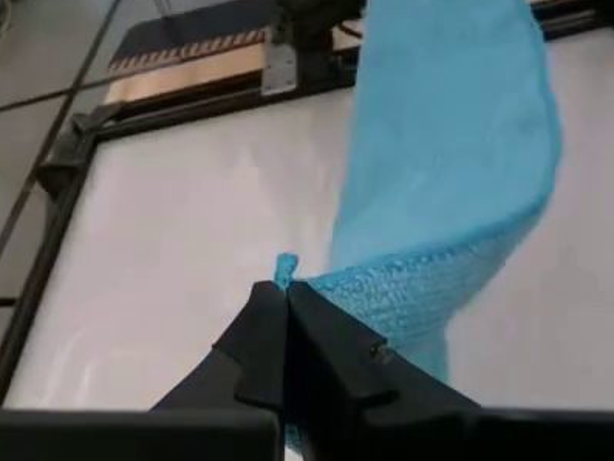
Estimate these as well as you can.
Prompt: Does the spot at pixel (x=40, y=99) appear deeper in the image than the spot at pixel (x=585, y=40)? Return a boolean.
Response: true

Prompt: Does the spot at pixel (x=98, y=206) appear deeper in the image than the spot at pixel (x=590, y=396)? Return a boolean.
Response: true

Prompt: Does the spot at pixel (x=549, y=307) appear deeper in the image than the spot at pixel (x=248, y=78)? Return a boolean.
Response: false

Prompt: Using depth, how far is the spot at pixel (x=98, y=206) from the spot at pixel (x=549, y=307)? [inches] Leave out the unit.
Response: 21.5

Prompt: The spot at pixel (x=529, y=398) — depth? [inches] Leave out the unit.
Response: 16.0

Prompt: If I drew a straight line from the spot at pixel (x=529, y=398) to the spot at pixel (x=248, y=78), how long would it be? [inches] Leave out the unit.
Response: 22.3

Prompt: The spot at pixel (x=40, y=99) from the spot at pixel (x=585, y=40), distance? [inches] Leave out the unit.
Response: 104.6

